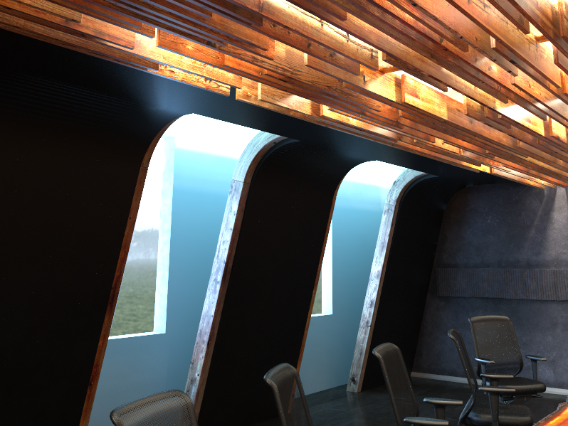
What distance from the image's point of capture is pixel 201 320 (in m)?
6.86

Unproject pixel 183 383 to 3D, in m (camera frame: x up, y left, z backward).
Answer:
(-1.90, 1.13, -7.50)

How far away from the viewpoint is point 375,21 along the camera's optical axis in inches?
111

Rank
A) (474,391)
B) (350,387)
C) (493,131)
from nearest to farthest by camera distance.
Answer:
(493,131)
(474,391)
(350,387)

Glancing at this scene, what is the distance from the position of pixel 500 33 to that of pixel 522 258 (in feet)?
24.1

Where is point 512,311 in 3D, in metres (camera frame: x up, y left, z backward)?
(-1.49, -3.48, -9.71)

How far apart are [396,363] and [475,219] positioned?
5737 millimetres

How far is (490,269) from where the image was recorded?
32.6 feet

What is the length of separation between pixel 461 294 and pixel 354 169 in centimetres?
264

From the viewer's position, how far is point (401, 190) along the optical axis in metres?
9.15

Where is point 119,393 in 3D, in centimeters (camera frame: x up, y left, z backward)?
(-182, 168, -681)

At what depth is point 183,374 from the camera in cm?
751

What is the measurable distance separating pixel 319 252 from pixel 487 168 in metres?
2.34

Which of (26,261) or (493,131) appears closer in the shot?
(26,261)

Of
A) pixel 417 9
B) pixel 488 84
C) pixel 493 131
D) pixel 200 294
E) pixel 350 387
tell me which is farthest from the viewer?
pixel 350 387

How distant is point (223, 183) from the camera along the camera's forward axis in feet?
26.6

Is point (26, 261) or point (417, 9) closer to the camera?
point (417, 9)

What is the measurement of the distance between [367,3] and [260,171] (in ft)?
13.5

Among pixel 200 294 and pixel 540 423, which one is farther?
pixel 200 294

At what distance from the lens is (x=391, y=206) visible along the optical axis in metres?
9.25

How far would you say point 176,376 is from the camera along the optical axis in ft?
24.4

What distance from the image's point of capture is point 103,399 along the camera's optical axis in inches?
263

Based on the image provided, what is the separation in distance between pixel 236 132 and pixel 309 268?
6.69 ft
